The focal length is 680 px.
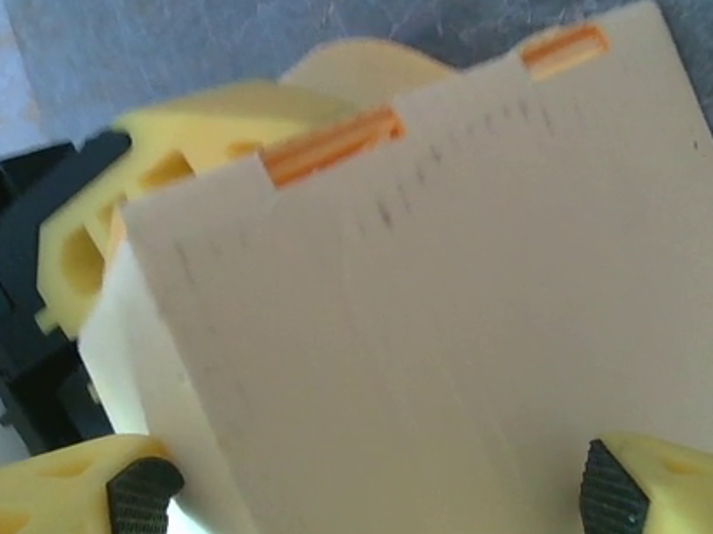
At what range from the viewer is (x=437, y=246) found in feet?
0.293

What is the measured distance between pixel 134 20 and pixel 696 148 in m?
0.278

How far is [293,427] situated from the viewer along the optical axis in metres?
0.079

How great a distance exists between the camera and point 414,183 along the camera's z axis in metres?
0.089

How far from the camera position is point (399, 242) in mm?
87

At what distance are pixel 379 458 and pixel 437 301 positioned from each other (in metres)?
0.021

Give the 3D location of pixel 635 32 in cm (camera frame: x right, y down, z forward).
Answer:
(4.8, -4.0, 11.3)

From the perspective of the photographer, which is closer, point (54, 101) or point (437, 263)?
point (437, 263)

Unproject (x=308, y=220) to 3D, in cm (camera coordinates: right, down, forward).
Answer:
(-0.6, -0.6, 8.2)

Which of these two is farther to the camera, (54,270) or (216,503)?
(54,270)

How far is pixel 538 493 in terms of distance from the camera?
0.093 m

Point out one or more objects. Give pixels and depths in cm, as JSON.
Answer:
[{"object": "broad pale panel", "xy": [470, 315], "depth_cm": 9.1}]

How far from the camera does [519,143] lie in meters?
0.097

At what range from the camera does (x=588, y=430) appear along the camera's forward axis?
0.098 metres

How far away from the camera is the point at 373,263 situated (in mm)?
86

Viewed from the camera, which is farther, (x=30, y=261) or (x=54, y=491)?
(x=30, y=261)
